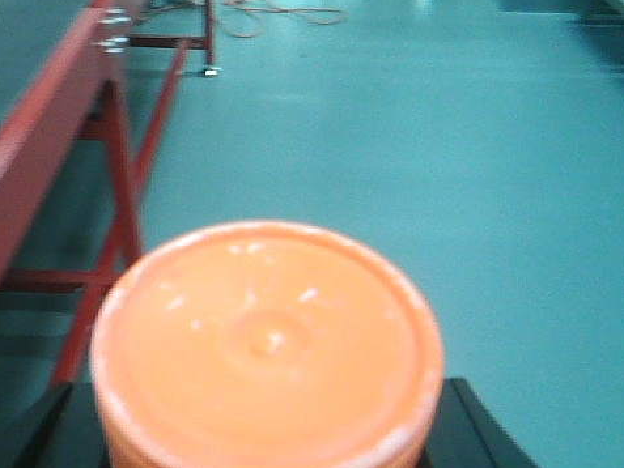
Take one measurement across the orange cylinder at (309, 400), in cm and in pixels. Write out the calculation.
Actual span ≈ 4.5 cm
Edge pixels: (98, 400), (436, 400)
Span in pixels = 436 − 98 = 338 px
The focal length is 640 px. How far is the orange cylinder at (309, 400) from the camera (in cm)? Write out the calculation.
Distance = focal length × actual span ÷ span in pixels = 640 × 4.5 ÷ 338 = 8.5 cm
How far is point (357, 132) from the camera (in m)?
2.22
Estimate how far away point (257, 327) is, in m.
0.10
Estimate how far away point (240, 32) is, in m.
2.82
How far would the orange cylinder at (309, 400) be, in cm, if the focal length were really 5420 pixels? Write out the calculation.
Distance = focal length × actual span ÷ span in pixels = 5420 × 4.5 ÷ 338 = 72.2 cm
